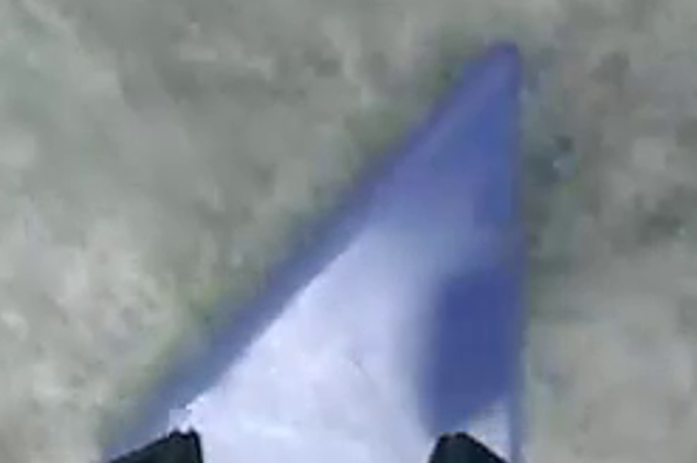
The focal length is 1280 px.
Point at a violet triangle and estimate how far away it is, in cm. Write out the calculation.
Position in the image: (373, 317)
Opposite edges: (302, 243), (515, 453)
Apparent span = √((515 − 302)² + (453 − 243)²) = 299 px
Real span ≈ 3.3 cm
Depth = focal length × real span / apparent span = 1280 × 3.3 / 299 = 14.1 cm
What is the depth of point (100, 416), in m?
0.147
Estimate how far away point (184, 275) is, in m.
0.139
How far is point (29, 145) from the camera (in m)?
0.137
